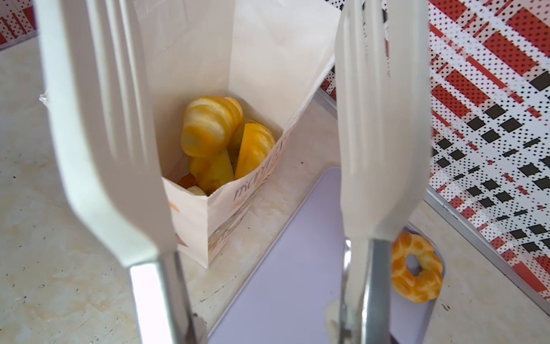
does the point at (112,318) sit closer to the lens than the point at (274,196) does
A) No
B) Yes
Answer: B
Range to the point at (284,239)?
A) 421 millimetres
B) 198 millimetres
C) 897 millimetres
D) 93 millimetres
Answer: A
Tell me the distance between the point at (284,239) and the point at (274,196).
A) 68 millimetres
B) 19 millimetres
C) 36 millimetres
D) 10 millimetres
Answer: A
What's the distance to the point at (520,214) from the camera position?
A) 487 millimetres
B) 256 millimetres
Answer: A
Which is nearest the camera out of the point at (48,342) and the point at (475,273)?
A) the point at (475,273)
B) the point at (48,342)
Answer: B
